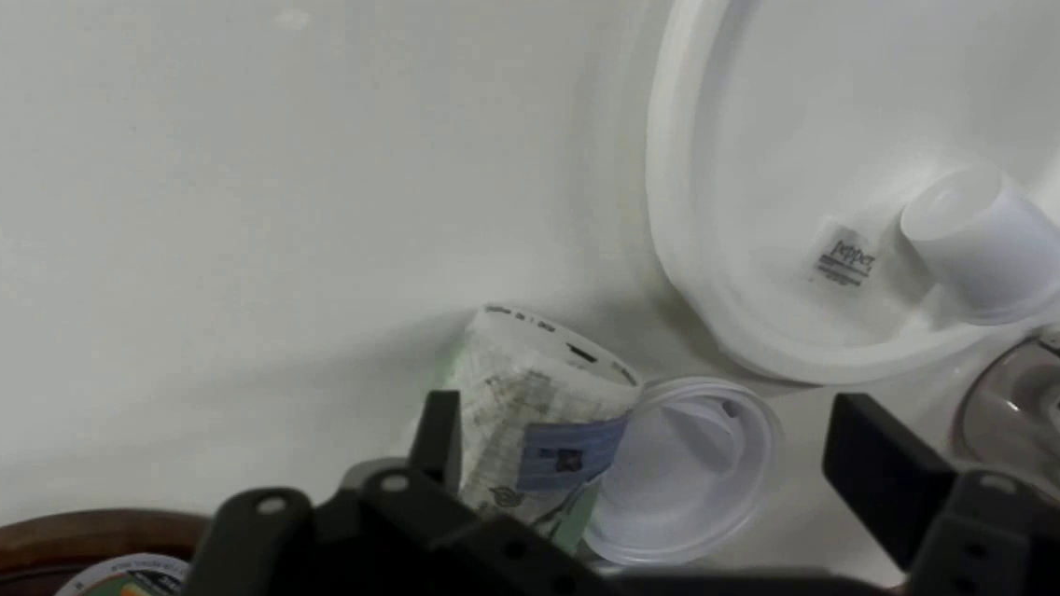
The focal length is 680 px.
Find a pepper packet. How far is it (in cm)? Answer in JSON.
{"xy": [845, 254], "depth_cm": 27.2}
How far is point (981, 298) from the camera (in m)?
0.256
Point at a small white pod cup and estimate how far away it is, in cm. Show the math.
Position in the image: (990, 242)
Opposite edges: (949, 175), (1038, 310)
Apparent size = √((1038 − 949)² + (310 − 175)²) = 162 px
Physical size ≈ 5.9 cm
Distance = focal length × physical size / apparent size = 680 × 5.9 / 162 = 24.8 cm
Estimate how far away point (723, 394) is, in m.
0.273
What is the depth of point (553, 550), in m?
0.091
